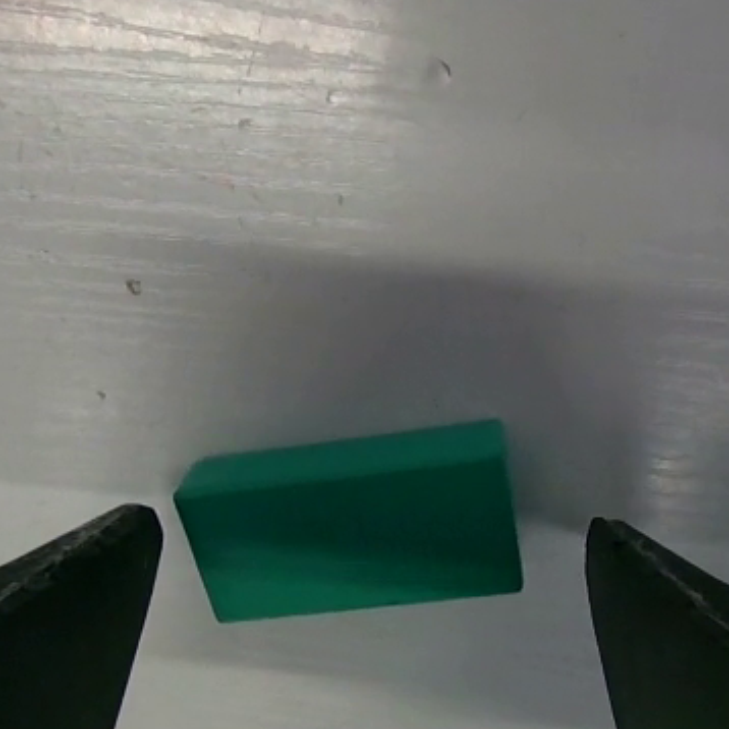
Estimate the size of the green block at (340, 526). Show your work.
Real size ≈ 6.0 cm
Edges: (191, 545), (512, 505)
Size in the image = √((512 − 191)² + (545 − 505)²) = 323 px
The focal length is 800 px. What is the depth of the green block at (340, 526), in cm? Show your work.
Depth = focal length × real size ÷ size in the image = 800 × 6.0 ÷ 323 = 14.9 cm
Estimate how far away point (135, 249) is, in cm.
14.0
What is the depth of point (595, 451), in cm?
15.0
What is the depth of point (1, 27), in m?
0.126
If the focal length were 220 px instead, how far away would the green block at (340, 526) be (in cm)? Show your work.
Depth = focal length × real size ÷ size in the image = 220 × 6.0 ÷ 323 = 4.1 cm
